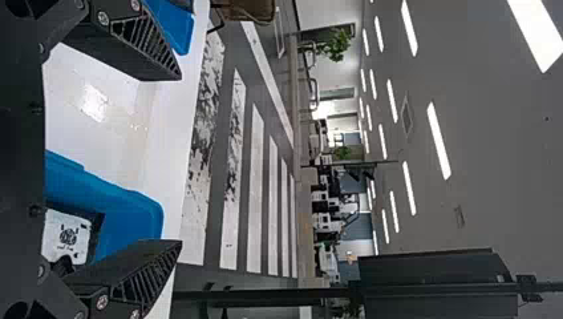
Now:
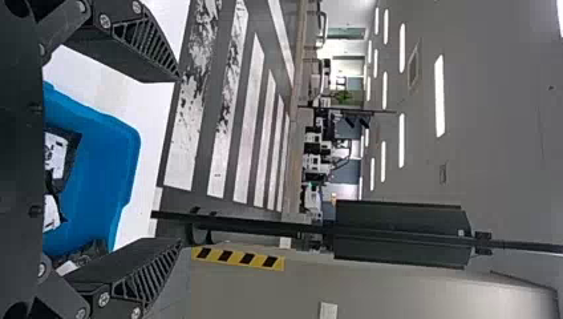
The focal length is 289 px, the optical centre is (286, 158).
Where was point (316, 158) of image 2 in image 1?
[326, 216]
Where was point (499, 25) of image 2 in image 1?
[480, 69]
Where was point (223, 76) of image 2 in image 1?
[227, 146]
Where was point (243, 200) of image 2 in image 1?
[257, 269]
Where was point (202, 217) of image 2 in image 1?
[216, 293]
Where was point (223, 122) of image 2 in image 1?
[231, 190]
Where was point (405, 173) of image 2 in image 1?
[420, 220]
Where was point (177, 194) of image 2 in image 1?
[189, 271]
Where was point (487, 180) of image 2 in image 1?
[509, 217]
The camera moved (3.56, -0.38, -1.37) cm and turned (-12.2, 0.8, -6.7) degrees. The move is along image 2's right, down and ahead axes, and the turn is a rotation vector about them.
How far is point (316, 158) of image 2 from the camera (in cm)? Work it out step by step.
Same point in image 1: (326, 216)
Lens distortion: small
Without the rotation = (326, 216) rotated by (12.2, -0.8, 6.7) degrees = (318, 158)
Disparity in x = 318 - 316 = 2 px, too small to triangulate
Estimated depth: about 953.7 cm
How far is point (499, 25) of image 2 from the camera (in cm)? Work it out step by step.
Same point in image 1: (480, 69)
Lens distortion: small
Without the rotation = (480, 69) rotated by (12.2, -0.8, 6.7) degrees = (504, 23)
Disparity in x = 504 - 499 = 5 px, too small to triangulate
Estimated depth: about 288.0 cm
